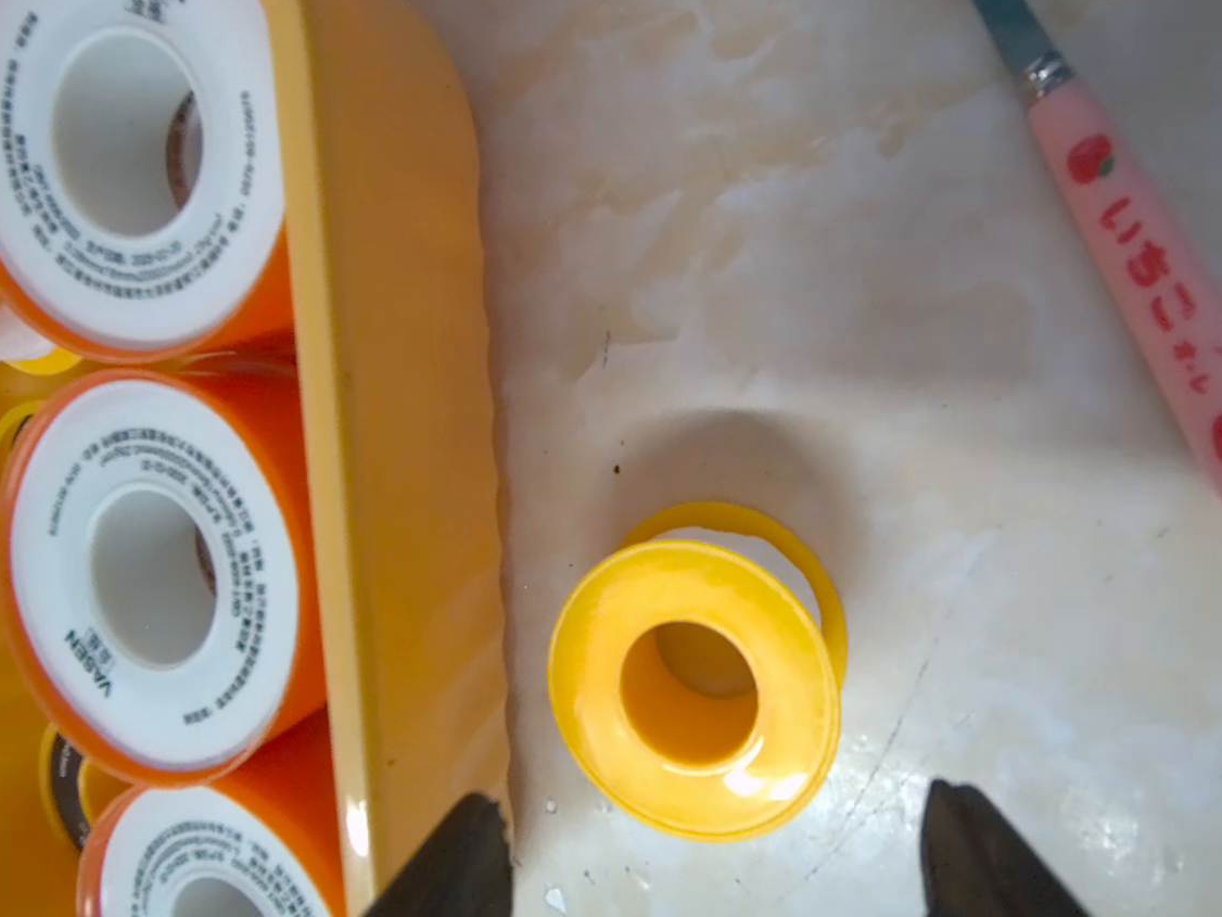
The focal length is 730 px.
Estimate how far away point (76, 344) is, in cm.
13.1
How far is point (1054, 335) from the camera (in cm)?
14.1
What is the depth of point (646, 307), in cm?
16.0
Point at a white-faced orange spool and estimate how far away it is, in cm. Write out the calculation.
Position in the image: (151, 500)
Edges: (139, 370), (175, 784)
Apparent size = √((175 - 139)² + (784 - 370)²) = 416 px
True size ≈ 7.2 cm
Distance = focal length × true size / apparent size = 730 × 7.2 / 416 = 12.6 cm
